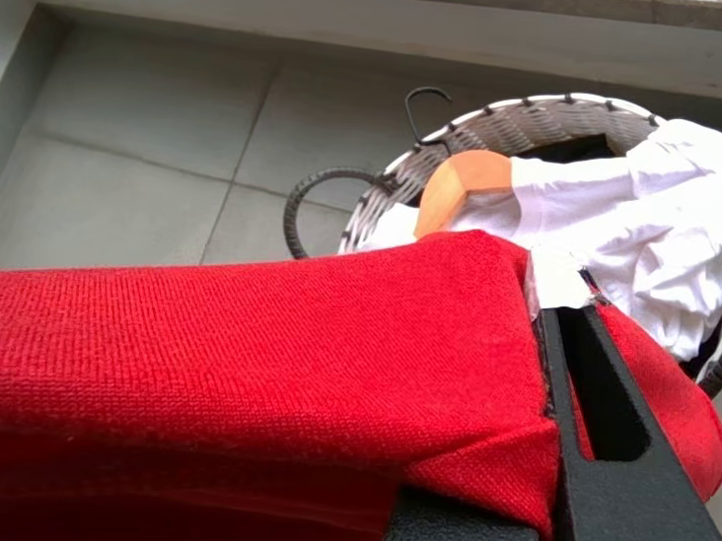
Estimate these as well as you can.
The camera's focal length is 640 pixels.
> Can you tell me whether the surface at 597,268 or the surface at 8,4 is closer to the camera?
surface at 597,268
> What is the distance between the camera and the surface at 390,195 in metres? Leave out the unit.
0.673
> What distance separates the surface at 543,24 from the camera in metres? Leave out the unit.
0.757
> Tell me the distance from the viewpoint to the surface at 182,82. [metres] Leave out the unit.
1.337
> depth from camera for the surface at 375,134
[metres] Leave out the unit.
1.094
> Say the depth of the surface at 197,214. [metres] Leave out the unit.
1.234
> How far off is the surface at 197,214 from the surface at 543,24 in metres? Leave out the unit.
0.730
